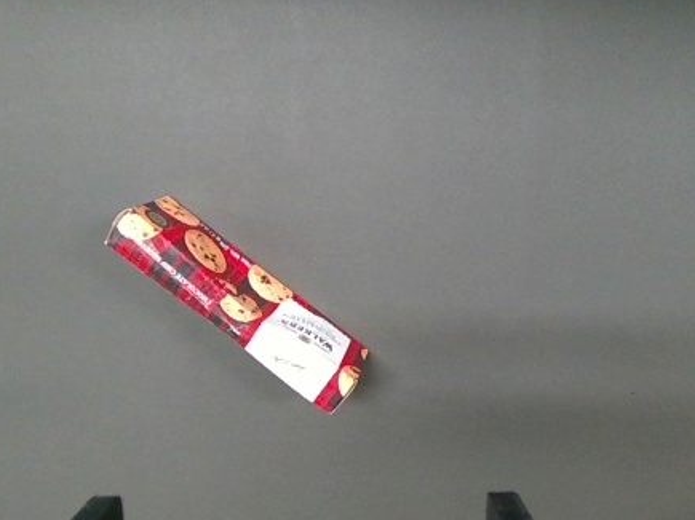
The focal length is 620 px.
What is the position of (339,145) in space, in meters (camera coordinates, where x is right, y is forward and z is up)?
(-0.007, 0.545, 0.098)

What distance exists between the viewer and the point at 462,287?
565mm

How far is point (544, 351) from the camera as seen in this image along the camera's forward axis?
0.574 meters

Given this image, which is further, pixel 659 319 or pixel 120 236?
pixel 659 319

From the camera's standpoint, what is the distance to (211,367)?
0.576 m

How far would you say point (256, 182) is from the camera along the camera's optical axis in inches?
21.65

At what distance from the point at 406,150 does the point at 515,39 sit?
0.127 meters

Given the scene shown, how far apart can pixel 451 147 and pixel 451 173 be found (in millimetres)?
22

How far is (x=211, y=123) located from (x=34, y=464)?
37.4cm

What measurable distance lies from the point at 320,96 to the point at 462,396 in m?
0.303

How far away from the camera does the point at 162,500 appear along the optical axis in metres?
0.599

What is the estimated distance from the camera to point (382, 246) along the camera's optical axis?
559 millimetres

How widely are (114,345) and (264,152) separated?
227 mm

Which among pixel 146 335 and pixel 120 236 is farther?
pixel 146 335

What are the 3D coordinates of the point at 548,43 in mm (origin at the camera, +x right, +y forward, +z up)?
(168, 529, 181)

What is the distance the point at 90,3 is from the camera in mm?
525

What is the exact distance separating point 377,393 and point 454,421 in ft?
0.262

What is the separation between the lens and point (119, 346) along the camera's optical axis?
571 mm

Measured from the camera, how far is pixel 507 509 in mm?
125

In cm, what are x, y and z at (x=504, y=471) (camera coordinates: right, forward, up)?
(15.5, 60.2, -21.0)
